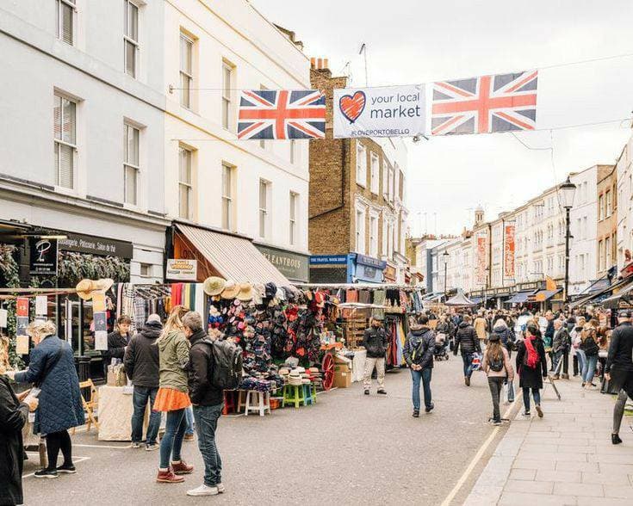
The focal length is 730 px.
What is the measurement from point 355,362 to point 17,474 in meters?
15.3

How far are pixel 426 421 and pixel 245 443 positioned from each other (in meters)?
3.78

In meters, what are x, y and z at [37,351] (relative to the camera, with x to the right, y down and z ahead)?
(-3.16, 1.12, 8.31)

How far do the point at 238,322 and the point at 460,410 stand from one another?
464 cm

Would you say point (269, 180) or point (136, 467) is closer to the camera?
point (136, 467)

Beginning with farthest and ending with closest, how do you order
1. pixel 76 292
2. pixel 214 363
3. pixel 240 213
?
pixel 240 213 > pixel 76 292 > pixel 214 363

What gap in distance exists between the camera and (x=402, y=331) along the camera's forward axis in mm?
22797

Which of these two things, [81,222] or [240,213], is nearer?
[81,222]

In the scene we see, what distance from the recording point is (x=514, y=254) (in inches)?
3017

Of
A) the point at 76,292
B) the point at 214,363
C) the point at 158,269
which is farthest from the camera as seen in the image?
the point at 158,269

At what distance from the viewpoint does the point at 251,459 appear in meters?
9.40

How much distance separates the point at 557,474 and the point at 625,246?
107ft

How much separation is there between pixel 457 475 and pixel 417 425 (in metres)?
3.64

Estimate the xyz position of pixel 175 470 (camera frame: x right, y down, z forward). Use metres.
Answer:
(-1.63, 2.50, 8.44)

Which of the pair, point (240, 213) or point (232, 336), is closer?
point (232, 336)

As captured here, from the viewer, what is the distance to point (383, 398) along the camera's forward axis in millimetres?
15812

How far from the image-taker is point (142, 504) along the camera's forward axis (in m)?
7.16

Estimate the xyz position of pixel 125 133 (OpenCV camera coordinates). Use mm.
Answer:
(-4506, -2811, 17281)

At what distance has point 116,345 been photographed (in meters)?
12.8

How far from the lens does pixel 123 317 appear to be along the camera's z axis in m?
13.1

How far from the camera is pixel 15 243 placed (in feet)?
43.2

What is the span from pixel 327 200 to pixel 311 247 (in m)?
2.28

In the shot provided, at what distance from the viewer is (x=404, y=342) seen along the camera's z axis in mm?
22844
